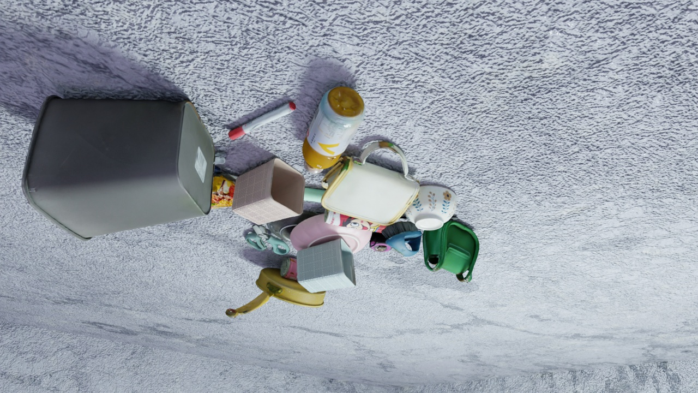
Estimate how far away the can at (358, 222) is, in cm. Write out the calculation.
Edge pixels: (325, 216), (382, 231)
Actual span ≈ 12.5 cm
Span in the image = √((382 - 325)² + (231 - 216)²) = 59 px
Focal length ≈ 500 px
Distance = focal length · actual span / span in the image = 500 · 12.5 / 59 = 105.9 cm
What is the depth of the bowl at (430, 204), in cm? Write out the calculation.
Edge pixels: (406, 211), (455, 211)
Actual span ≈ 9.9 cm
Span in the image = 455 - 406 = 49 px
Distance = focal length · actual span / span in the image = 500 · 9.9 / 49 = 101.0 cm
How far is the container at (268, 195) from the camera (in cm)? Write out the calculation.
Edge pixels: (234, 191), (304, 191)
Actual span ≈ 13.3 cm
Span in the image = 304 - 234 = 70 px
Distance = focal length · actual span / span in the image = 500 · 13.3 / 70 = 95.0 cm
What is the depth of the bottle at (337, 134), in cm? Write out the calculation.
Edge pixels: (352, 88), (310, 172)
Actual span ≈ 14.7 cm
Span in the image = √((352 - 310)² + (172 - 88)²) = 94 px
Distance = focal length · actual span / span in the image = 500 · 14.7 / 94 = 78.2 cm
